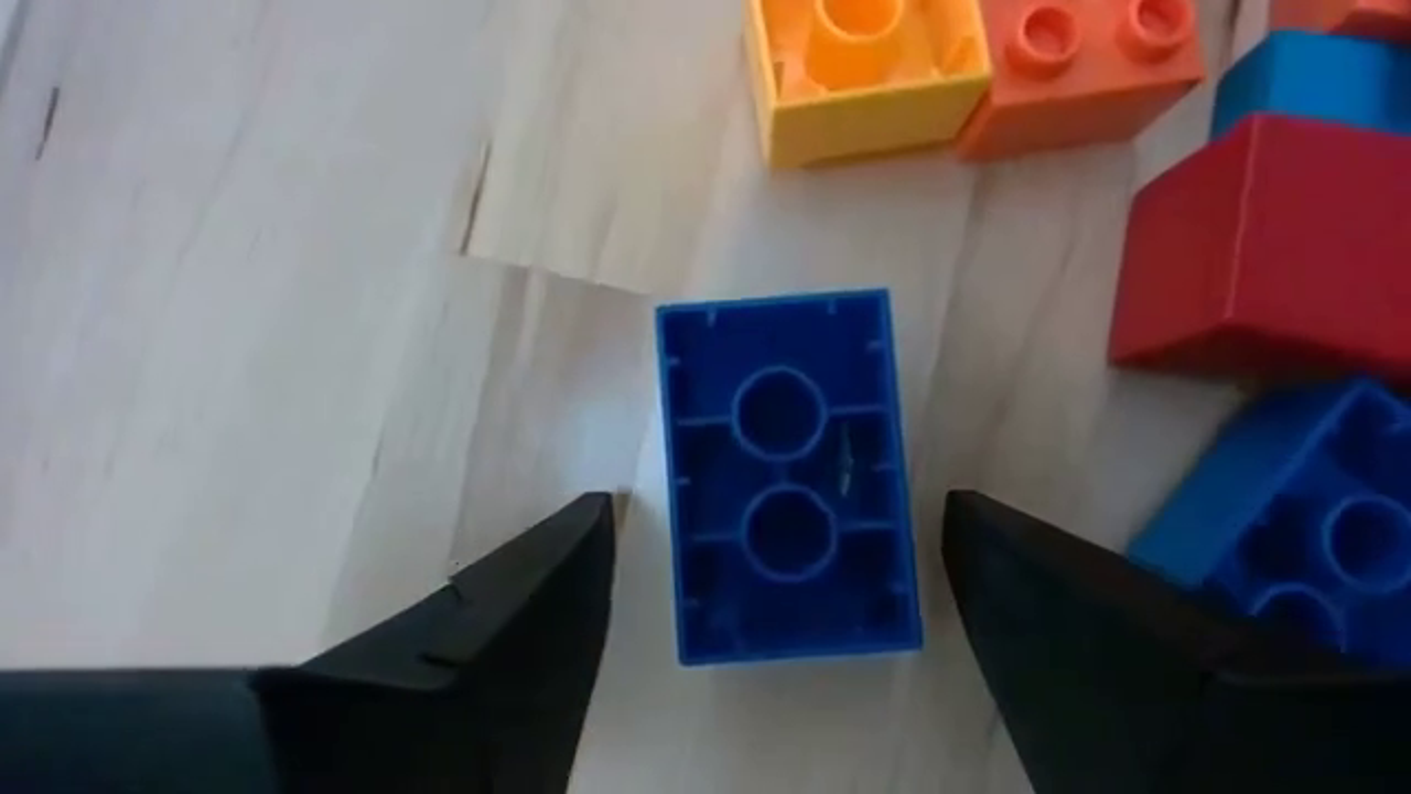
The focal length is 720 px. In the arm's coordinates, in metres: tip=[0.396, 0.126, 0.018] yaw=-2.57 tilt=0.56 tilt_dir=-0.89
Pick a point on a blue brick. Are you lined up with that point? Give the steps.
Blue brick: pixel (792, 473)
Spot straight below the gripper: (777, 527)
Gap right in the picture ≈ 0.002 m
Gap up in the picture ≈ 0.007 m
Picture right, in the arm's axes = (cos(yaw), sin(yaw)) = (cos(-2.57), sin(-2.57)) = (-0.841, -0.541)
Picture up, in the arm's axes = (-sin(yaw), cos(yaw)) = (0.541, -0.841)
Move = gap right × picture right + gap up × picture up = 0.002 × (-0.841, -0.541) + 0.007 × (0.541, -0.841) = (0.002, -0.007) m
Target = tip + move = (0.396, 0.126) + (0.002, -0.007) = (0.398, 0.119) m
Length of the move = √(0.002² + (-0.007)²) = 0.007 m
Lined up (within 0.02 m)? 0.007 < 0.02, so yes
